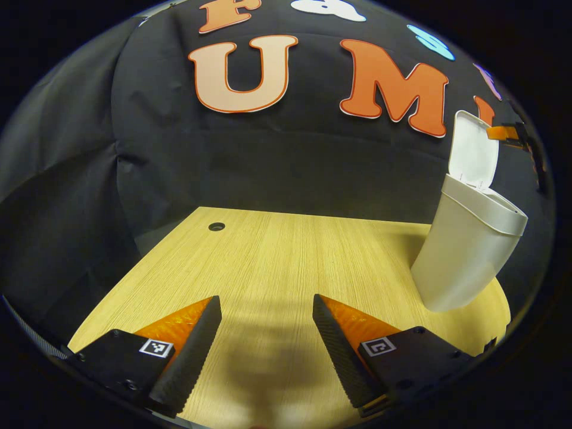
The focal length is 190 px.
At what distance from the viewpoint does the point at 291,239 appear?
0.477 metres

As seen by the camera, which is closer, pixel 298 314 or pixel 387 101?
pixel 298 314

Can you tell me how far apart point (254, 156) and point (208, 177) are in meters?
0.163

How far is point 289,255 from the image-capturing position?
16.49 inches

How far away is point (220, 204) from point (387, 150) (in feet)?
1.754

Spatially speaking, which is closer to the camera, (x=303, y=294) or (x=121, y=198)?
(x=303, y=294)

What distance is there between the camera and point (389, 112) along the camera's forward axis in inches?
14.94

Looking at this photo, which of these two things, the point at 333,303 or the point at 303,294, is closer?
the point at 333,303

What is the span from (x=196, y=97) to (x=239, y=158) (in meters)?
0.243

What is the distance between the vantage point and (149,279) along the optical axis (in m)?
0.295

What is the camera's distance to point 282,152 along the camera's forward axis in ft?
1.567

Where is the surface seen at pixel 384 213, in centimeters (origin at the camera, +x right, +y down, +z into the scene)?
(32.3, -0.5, 56.5)

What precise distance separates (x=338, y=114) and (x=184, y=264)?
541 mm

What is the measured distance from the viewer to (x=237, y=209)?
593 mm

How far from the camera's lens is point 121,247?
459 mm

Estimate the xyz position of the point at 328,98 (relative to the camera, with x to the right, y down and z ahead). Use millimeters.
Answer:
(114, -325, 382)

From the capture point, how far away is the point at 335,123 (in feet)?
1.375

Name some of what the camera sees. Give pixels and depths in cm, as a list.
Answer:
- desk (267, 263): 39.1 cm
